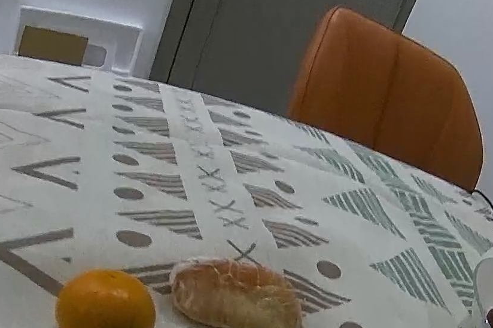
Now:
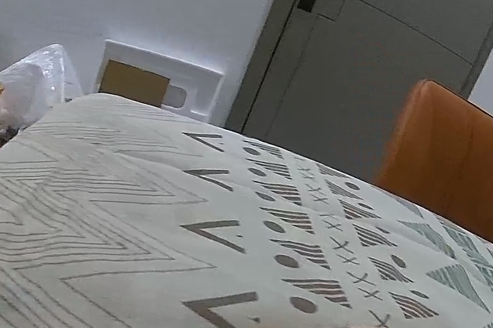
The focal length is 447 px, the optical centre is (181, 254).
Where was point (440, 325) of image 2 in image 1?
[330, 255]
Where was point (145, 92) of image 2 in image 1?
[63, 54]
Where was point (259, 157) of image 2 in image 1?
[130, 93]
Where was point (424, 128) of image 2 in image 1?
[337, 56]
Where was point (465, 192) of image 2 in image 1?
[392, 121]
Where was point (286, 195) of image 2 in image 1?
[152, 127]
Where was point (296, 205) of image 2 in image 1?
[161, 136]
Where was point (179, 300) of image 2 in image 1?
out of view
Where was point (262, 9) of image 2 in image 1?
out of view
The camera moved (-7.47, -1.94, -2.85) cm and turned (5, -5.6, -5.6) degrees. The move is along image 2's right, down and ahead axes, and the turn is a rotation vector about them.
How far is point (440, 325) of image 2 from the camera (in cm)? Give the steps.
Match in image 1: (330, 255)
Lens distortion: too large to triangulate
Depth ~ 29.7 cm
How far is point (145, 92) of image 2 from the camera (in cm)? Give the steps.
Match in image 1: (63, 54)
Lens distortion: too large to triangulate
Depth ~ 156.0 cm
